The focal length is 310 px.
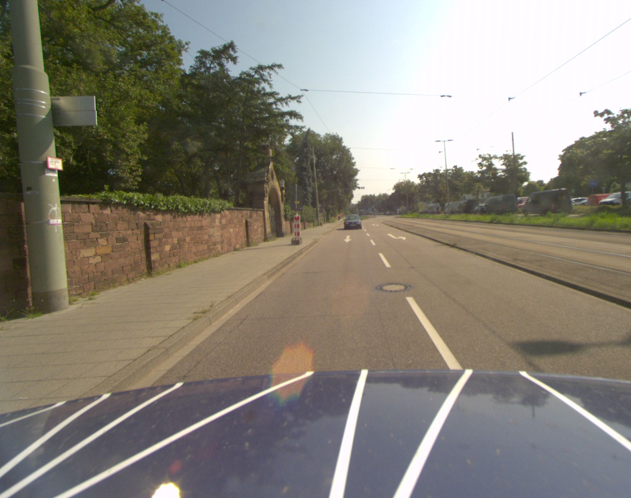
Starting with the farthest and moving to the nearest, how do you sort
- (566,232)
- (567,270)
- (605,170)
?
1. (605,170)
2. (566,232)
3. (567,270)

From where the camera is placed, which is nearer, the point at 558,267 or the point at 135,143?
the point at 558,267

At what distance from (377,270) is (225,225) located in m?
7.51

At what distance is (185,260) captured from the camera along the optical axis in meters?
10.6

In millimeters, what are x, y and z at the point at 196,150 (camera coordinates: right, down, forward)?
(-5873, -5102, 16544)

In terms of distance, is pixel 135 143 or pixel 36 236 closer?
pixel 36 236

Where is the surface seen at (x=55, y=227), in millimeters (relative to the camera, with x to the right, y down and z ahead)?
(-4265, -411, 5969)

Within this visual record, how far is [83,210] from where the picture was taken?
7.13 meters

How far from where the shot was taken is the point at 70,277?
22.3 feet

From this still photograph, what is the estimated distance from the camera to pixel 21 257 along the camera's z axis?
574 cm

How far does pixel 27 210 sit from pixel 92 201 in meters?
2.62

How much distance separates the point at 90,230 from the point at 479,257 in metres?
10.0

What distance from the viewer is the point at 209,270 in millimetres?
10176

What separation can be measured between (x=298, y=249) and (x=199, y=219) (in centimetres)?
436

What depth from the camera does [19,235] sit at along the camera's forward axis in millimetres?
5921

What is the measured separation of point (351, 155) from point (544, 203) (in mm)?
37467

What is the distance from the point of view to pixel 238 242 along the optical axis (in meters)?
15.0

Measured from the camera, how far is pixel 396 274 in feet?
26.2

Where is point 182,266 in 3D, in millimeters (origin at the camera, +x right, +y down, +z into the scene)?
(-3930, 477, 10394)

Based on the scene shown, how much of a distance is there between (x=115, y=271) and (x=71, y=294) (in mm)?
1100

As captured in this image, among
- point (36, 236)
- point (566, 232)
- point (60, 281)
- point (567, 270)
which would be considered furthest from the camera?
point (566, 232)

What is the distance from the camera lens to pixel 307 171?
152 ft

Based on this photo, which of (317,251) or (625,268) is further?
(317,251)
